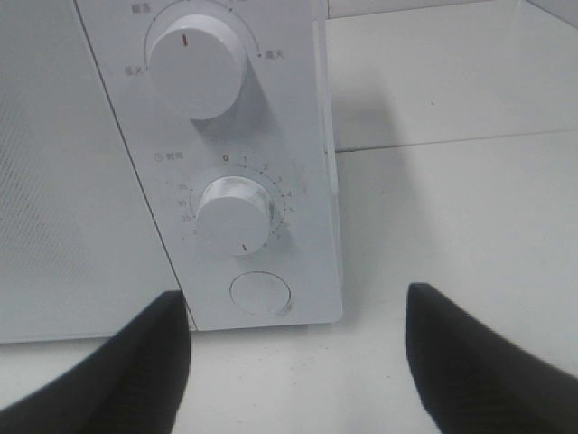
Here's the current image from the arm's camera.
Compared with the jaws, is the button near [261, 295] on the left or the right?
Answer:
Left.
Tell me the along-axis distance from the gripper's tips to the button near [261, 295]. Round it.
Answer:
12 centimeters.
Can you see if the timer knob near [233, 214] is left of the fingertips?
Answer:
Yes.
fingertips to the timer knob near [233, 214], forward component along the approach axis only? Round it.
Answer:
9 centimeters.
